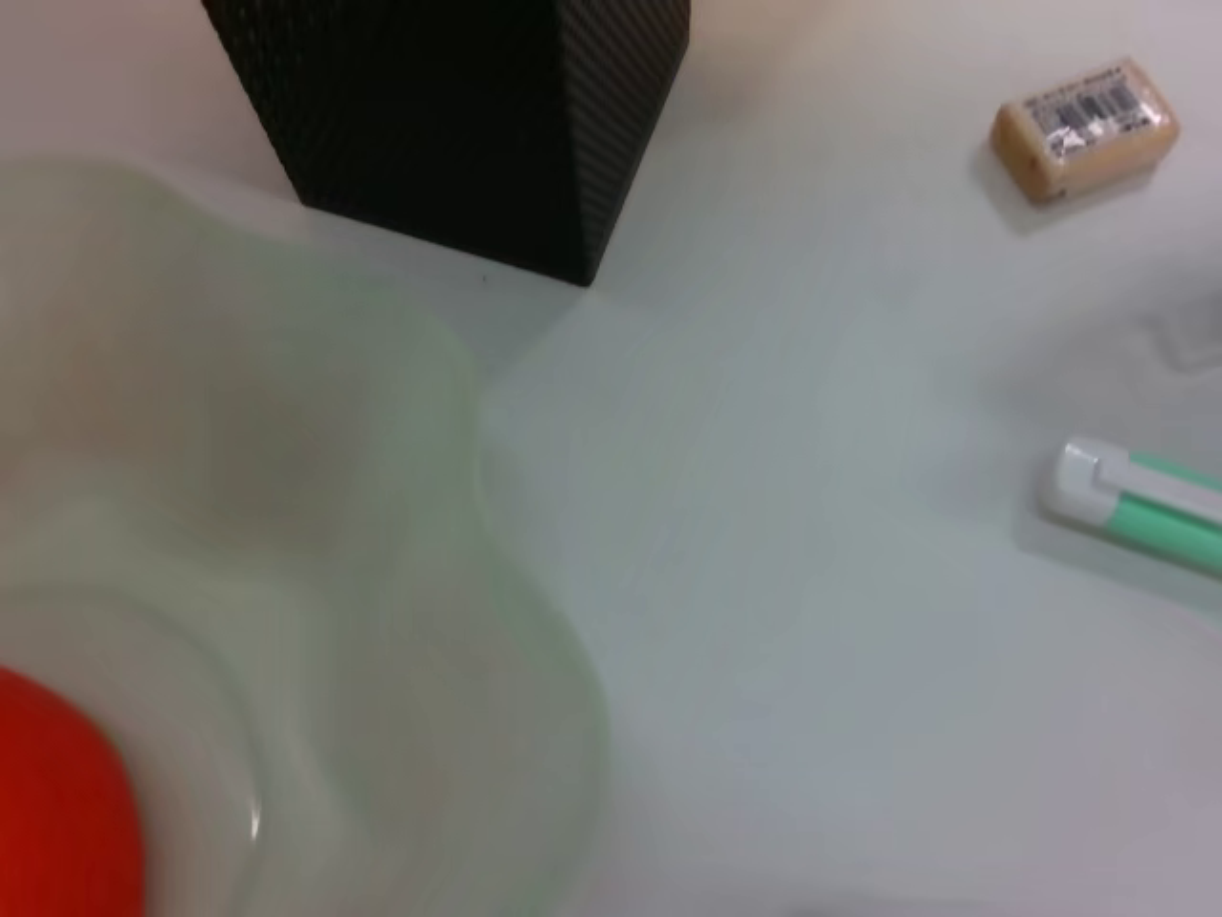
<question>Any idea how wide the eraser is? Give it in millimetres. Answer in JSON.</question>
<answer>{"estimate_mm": 25}</answer>
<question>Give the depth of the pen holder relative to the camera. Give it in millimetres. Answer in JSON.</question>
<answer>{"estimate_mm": 213}</answer>
